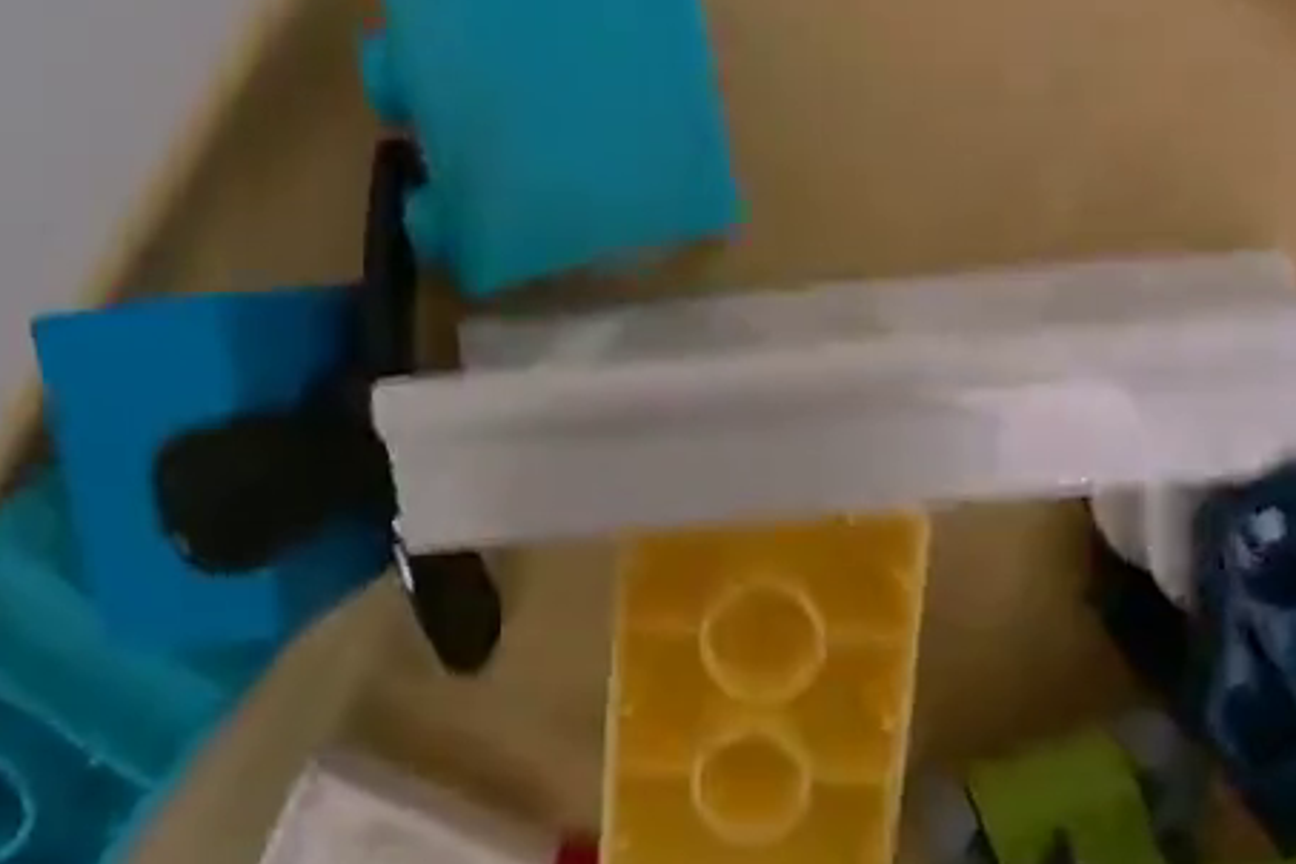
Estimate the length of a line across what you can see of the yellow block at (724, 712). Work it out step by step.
Physical span ~ 3.3 cm
Opposite edges: (607, 704), (909, 726)
Apparent span = sqrt((909 - 607)**2 + (726 - 704)**2) = 303 px
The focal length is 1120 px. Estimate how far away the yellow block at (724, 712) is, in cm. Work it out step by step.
Distance from the camera = focal length * physical span / apparent span = 1120 * 3.3 / 303 = 12.2 cm
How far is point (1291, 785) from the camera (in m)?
0.111
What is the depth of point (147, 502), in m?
0.104
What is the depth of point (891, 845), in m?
0.124
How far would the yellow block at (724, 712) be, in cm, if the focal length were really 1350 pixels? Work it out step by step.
Distance from the camera = focal length * physical span / apparent span = 1350 * 3.3 / 303 = 14.7 cm
